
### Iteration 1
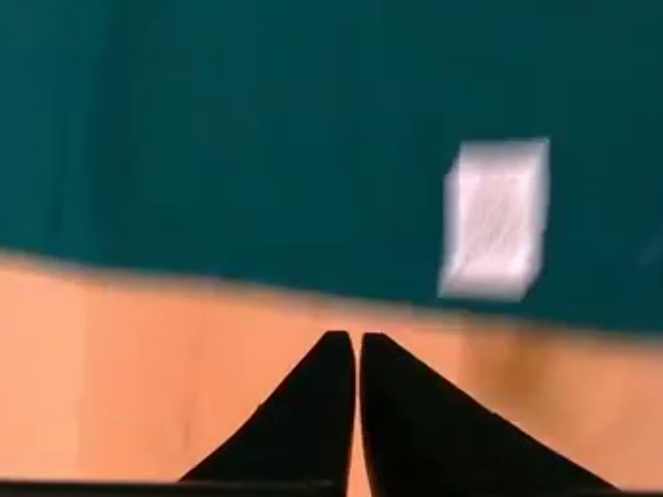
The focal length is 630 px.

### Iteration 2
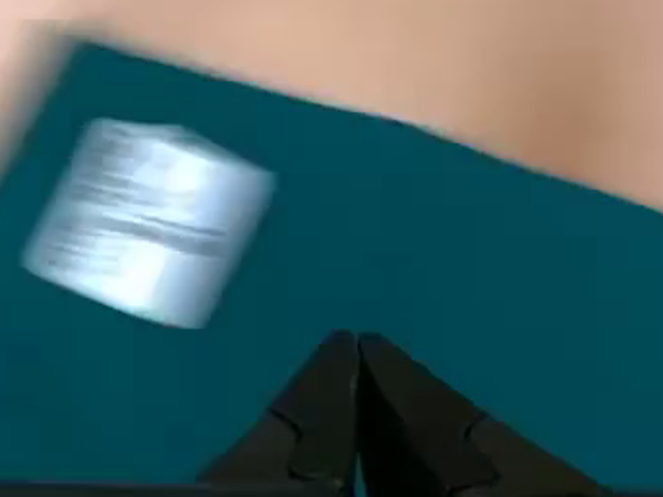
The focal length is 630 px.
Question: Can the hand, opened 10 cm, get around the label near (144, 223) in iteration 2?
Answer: Yes

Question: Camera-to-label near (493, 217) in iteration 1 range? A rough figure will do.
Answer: Approximately 19 cm

